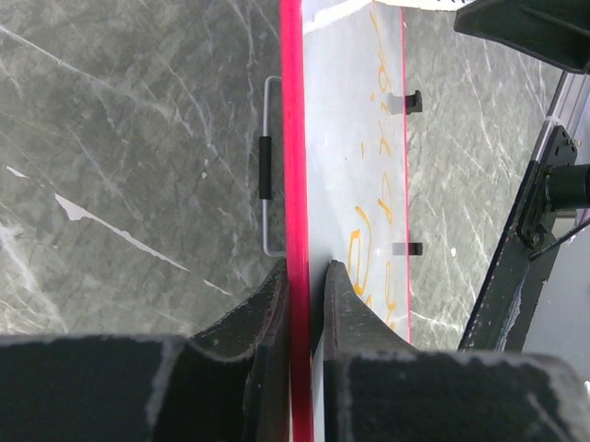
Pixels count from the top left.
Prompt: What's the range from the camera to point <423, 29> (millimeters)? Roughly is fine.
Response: 437 millimetres

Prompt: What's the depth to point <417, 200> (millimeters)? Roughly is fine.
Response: 432 millimetres

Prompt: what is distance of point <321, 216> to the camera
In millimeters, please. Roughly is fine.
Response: 150 millimetres

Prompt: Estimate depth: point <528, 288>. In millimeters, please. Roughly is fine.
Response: 534 millimetres

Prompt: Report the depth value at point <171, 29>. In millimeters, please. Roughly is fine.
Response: 306 millimetres

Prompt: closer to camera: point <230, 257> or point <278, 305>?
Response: point <278, 305>

